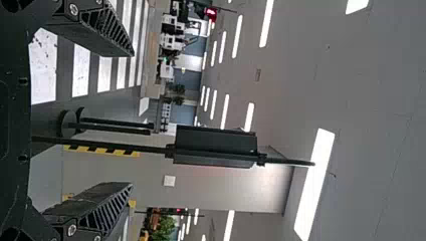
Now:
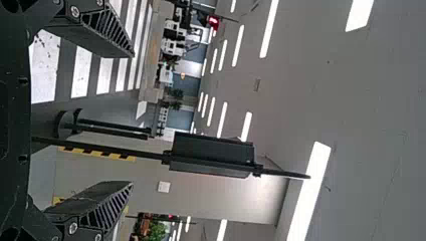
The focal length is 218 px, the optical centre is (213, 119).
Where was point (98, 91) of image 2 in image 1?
[100, 90]
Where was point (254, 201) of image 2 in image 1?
[260, 191]
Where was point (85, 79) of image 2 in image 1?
[86, 78]
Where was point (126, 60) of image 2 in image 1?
[125, 57]
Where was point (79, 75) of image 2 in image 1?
[79, 74]
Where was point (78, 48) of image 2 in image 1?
[77, 47]
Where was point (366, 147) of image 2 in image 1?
[370, 131]
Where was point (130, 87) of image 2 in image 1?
[131, 84]
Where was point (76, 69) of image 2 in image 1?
[76, 68]
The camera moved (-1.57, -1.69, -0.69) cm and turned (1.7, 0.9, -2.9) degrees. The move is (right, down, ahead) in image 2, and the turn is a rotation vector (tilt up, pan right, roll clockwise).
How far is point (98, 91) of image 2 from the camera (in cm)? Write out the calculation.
Match in image 1: (100, 90)
Lens distortion: small
Corrected for the turn = (100, 90) rotated by (-1.7, -0.9, 2.9) degrees = (98, 91)
Parallax in x = 98 - 98 = 0 px, too small to triangulate
Depth ≈ 301.3 cm
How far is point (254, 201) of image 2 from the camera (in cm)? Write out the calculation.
Match in image 1: (260, 191)
Lens distortion: small
Corrected for the turn = (260, 191) rotated by (-1.7, -0.9, 2.9) degrees = (253, 200)
Parallax in x = 253 - 254 = -1 px, too small to triangulate
Depth ≈ 261.7 cm
